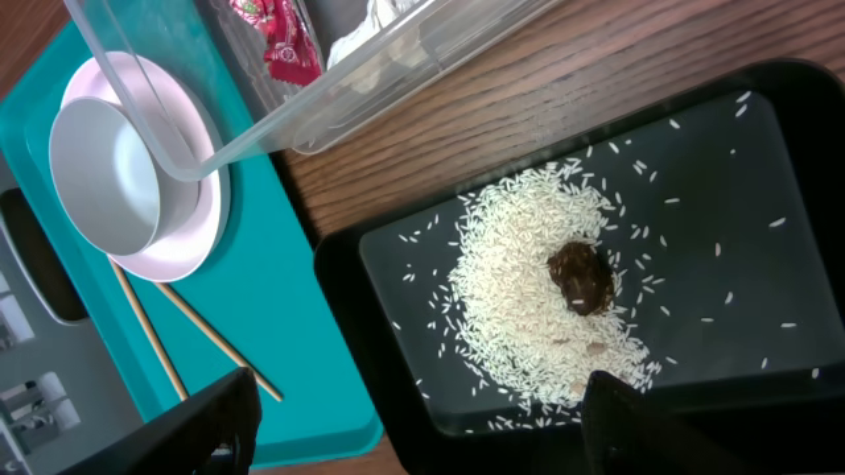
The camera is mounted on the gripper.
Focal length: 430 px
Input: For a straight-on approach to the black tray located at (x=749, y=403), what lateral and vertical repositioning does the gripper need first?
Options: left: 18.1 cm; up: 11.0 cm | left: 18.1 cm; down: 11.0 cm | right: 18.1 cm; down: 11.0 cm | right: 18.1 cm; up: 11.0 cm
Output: right: 18.1 cm; down: 11.0 cm
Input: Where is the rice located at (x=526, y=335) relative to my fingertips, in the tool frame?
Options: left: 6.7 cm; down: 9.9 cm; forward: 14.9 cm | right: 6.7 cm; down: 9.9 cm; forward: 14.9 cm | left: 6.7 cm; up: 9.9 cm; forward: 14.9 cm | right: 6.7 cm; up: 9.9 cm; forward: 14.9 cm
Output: right: 6.7 cm; down: 9.9 cm; forward: 14.9 cm
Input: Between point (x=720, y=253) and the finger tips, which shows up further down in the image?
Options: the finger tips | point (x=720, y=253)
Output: the finger tips
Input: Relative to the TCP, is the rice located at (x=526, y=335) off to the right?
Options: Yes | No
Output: Yes
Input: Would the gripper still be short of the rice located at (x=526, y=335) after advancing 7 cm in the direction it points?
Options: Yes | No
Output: Yes
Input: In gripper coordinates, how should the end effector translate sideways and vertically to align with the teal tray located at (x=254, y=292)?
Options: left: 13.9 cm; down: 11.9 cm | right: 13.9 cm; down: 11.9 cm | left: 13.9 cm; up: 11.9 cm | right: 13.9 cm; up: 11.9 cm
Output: left: 13.9 cm; down: 11.9 cm
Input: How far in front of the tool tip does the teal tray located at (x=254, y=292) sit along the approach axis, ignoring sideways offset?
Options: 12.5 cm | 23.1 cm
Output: 23.1 cm
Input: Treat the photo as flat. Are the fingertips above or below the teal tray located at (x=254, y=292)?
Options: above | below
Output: below
